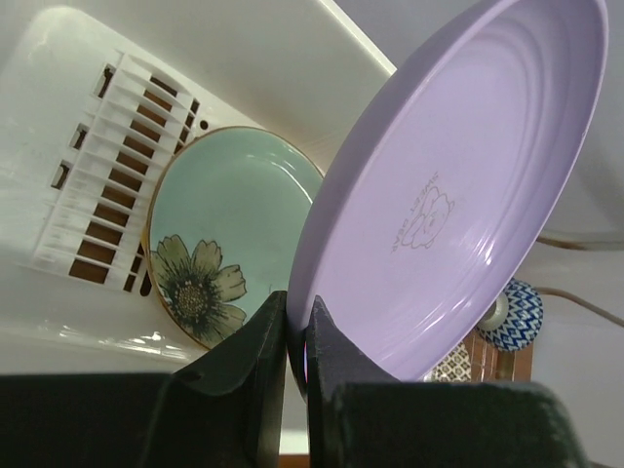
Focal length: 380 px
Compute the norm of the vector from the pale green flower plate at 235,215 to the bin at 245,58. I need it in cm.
That's roughly 12.7 centimeters.
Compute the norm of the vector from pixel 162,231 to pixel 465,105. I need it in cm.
That's roughly 21.8 centimeters.
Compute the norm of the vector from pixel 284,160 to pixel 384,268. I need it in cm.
That's roughly 20.4 centimeters.
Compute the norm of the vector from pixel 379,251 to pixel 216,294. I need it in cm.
That's roughly 18.3 centimeters.
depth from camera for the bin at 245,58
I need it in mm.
300 millimeters.
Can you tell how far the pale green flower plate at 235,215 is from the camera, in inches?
That's 12.8 inches.
